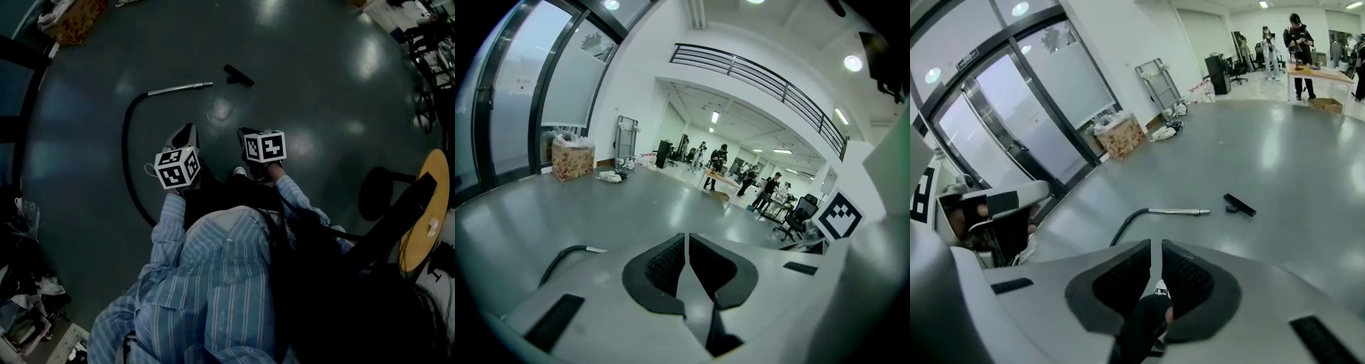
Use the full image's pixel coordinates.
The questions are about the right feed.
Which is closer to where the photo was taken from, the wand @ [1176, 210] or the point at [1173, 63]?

wand @ [1176, 210]

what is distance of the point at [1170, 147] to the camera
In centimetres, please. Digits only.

166

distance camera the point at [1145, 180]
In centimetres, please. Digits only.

145

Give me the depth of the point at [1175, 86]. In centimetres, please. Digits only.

217

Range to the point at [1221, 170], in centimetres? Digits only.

102

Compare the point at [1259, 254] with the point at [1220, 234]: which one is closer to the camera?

point at [1259, 254]

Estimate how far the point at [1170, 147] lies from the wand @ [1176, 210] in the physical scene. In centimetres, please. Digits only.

97

